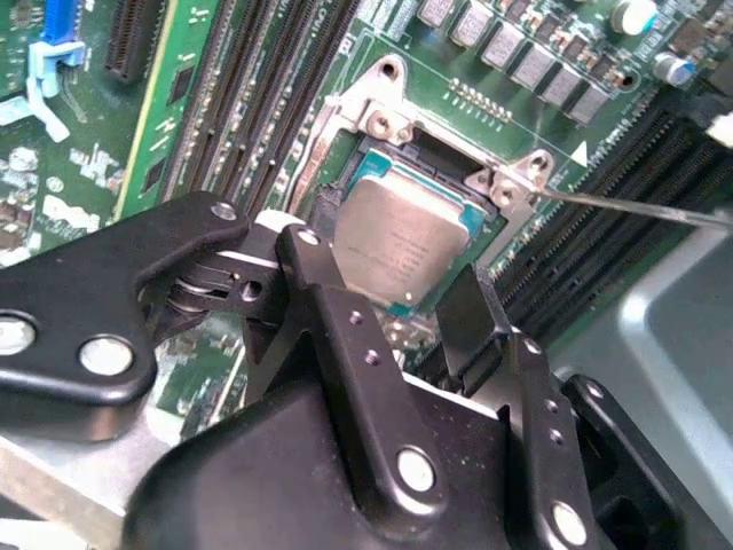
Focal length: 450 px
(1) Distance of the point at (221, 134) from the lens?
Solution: 139 millimeters, roughly.
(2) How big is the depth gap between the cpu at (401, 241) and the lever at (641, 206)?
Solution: Approximately 46 millimeters.
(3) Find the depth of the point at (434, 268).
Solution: Its depth is about 160 millimeters.
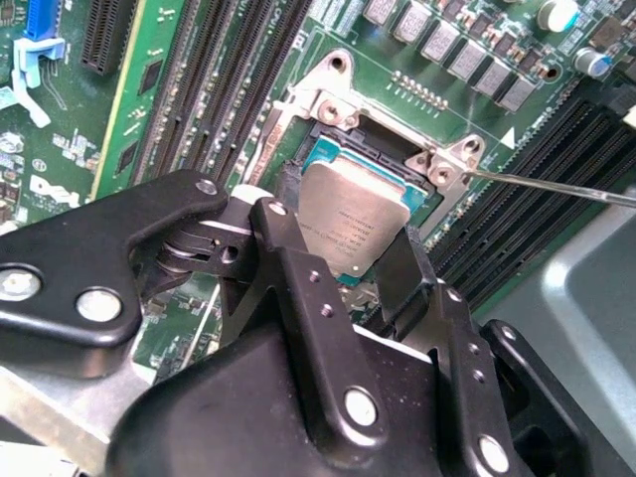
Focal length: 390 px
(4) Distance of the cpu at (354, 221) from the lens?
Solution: 147 millimeters, roughly.
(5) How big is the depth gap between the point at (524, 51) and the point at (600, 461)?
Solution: Approximately 38 millimeters.
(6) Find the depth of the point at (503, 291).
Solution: Its depth is about 180 millimeters.
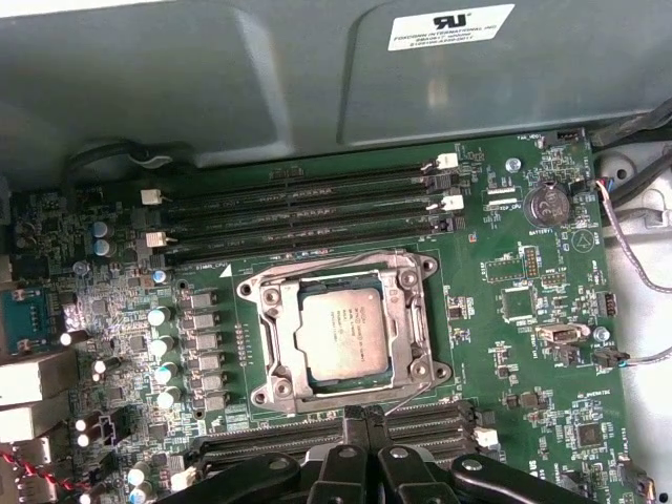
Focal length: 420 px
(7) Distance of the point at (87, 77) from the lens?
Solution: 118 millimeters, roughly.
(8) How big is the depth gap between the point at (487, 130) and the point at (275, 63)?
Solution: Approximately 92 millimeters.
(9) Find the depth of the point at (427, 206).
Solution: Its depth is about 210 millimeters.
